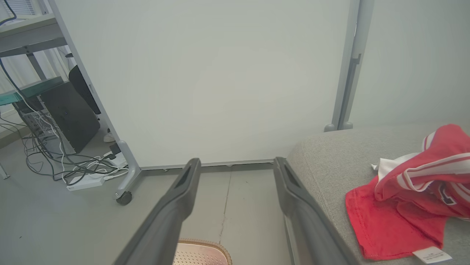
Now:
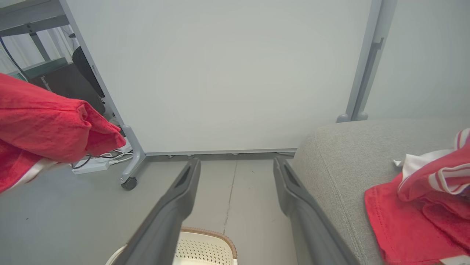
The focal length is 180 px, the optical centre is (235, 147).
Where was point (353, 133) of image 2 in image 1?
[336, 141]
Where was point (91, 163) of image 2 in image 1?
[86, 179]
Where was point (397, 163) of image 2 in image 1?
[374, 167]
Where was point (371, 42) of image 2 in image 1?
[350, 58]
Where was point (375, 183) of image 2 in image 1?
[355, 186]
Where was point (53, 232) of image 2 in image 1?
[47, 250]
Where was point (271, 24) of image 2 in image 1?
[257, 44]
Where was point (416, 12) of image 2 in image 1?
[389, 29]
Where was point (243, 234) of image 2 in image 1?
[239, 244]
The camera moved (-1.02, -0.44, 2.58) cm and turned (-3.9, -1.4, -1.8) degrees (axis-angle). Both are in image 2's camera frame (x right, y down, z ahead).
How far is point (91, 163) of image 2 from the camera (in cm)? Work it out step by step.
In image 1: (86, 179)
Lens distortion: small
Without the rotation = (86, 179) rotated by (3.9, 1.4, 1.8) degrees = (94, 162)
Disparity in x = 94 - 91 = 3 px, too small to triangulate
Depth ≈ 100.5 cm
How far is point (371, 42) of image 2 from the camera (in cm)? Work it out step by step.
In image 1: (350, 58)
Lens distortion: too large to triangulate
Depth ≈ 56.9 cm
